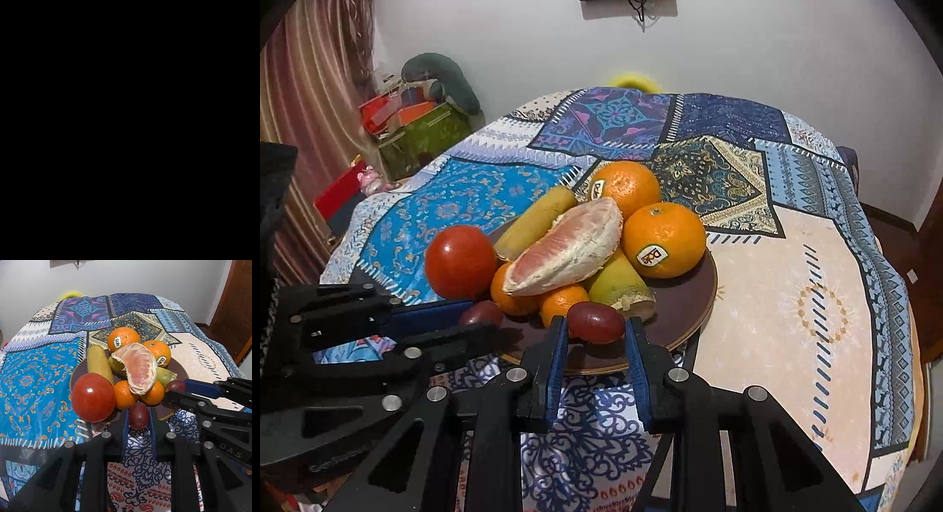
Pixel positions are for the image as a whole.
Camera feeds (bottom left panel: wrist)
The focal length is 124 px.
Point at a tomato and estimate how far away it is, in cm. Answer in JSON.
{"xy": [93, 397], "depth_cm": 10.5}
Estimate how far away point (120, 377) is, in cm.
20.3
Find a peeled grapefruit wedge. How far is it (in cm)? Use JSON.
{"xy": [140, 369], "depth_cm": 14.6}
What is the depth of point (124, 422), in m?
0.101
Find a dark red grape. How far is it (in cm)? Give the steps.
Position in the image: (139, 415)
Endpoints: (139, 401), (139, 430)
Span in the image = 430 − 401 = 29 px
Real span ≈ 3.0 cm
Distance = focal length × real span / span in the image = 124 × 3.0 / 29 = 12.8 cm
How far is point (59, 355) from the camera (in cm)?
22.9
